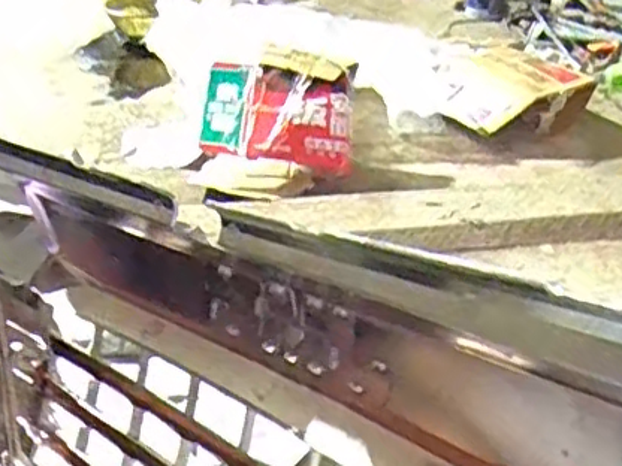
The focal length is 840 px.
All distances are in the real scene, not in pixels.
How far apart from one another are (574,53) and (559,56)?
0.075m

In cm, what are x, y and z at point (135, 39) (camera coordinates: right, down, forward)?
(-56.1, -61.8, 267.5)

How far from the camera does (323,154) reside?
1.889 m

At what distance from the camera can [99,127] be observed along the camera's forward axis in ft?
7.284

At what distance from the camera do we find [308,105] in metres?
1.903

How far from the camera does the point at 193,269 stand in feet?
2.829

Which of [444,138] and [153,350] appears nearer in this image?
[153,350]

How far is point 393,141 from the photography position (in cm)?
213.4

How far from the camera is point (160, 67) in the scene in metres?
2.421

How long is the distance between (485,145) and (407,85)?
30.4 centimetres

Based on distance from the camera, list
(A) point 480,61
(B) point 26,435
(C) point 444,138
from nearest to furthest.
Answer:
(B) point 26,435 → (C) point 444,138 → (A) point 480,61

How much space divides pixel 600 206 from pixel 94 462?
1.273m

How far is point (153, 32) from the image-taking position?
2.333 m

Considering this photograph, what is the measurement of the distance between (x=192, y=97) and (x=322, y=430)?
1.759 meters

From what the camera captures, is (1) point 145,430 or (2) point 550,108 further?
(2) point 550,108

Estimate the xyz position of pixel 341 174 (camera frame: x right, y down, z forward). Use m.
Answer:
(0.070, -0.135, 1.918)

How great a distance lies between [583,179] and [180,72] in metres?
1.112

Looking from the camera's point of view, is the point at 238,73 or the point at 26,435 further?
the point at 238,73

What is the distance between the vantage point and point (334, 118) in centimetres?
192.6

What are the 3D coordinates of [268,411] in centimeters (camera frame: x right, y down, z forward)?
(-3.5, 14.8, 69.2)

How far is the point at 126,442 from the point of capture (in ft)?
2.814

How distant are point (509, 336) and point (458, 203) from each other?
1.382 metres

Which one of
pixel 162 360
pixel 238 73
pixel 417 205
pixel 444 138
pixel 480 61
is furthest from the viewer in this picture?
pixel 480 61
